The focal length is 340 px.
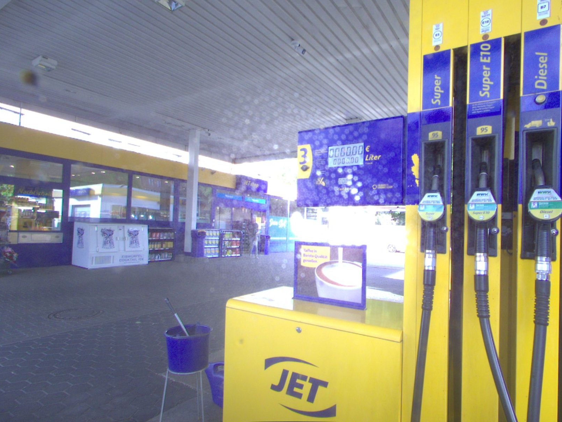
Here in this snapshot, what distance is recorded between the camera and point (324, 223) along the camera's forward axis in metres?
25.2

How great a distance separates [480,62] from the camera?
43.1 inches

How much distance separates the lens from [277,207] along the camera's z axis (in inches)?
1060

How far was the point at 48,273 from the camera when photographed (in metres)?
8.43

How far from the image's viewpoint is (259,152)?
52.9ft

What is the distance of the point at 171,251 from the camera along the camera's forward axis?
12226mm

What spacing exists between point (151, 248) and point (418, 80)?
11.4 metres

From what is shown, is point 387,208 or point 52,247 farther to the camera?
point 52,247

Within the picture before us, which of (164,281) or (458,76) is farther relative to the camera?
(164,281)

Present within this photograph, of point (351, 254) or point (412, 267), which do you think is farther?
point (351, 254)

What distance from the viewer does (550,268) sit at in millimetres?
6445

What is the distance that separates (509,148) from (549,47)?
0.32m

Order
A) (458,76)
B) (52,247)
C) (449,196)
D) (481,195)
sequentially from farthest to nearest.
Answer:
(52,247)
(458,76)
(449,196)
(481,195)

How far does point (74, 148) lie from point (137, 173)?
6.82 feet

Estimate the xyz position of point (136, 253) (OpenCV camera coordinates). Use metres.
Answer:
(-4.40, 1.24, 10.62)

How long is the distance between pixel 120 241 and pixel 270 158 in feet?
27.2

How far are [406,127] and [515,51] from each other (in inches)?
17.5

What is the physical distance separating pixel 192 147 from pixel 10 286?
7.08m

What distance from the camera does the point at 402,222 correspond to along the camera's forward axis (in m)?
1.17

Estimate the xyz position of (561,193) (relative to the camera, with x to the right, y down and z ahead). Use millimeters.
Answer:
(873, -52, 1049)

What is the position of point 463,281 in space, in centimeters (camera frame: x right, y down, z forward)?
(394, 146, 728)

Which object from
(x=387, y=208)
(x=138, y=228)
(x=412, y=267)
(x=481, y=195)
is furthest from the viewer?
(x=412, y=267)

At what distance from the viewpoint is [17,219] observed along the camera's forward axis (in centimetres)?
1191
